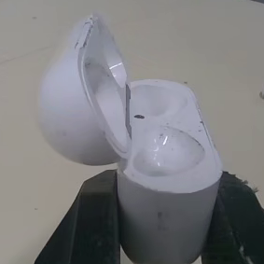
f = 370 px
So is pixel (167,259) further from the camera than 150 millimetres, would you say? no
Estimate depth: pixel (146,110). 86 millimetres
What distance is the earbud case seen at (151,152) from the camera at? 73 millimetres
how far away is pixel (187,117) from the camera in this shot 85 millimetres
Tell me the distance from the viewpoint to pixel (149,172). 70 millimetres
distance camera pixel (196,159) 73 millimetres
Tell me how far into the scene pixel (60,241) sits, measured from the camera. 65 millimetres
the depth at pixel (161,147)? 74 millimetres
